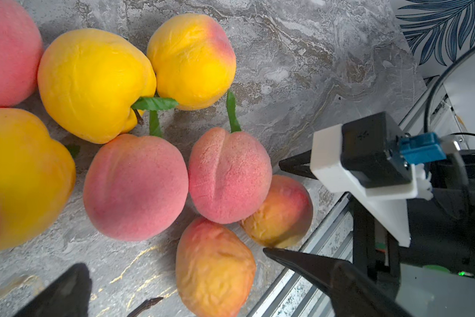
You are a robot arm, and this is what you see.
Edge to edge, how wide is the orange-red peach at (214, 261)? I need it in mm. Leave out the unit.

64

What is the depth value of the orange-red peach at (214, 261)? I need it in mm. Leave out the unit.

198

